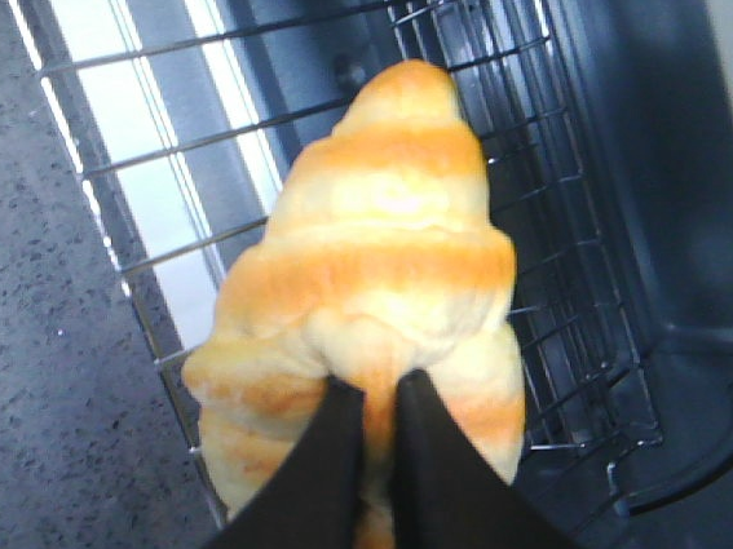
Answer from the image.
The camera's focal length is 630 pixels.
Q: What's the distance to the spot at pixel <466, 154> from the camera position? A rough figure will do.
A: 13 centimetres
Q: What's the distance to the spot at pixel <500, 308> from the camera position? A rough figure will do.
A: 12 centimetres
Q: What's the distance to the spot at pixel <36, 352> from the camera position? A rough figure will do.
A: 20 centimetres
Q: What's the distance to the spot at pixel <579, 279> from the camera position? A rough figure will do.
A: 31 centimetres
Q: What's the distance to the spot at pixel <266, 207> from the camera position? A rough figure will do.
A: 21 centimetres
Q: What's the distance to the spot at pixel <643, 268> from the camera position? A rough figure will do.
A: 31 centimetres
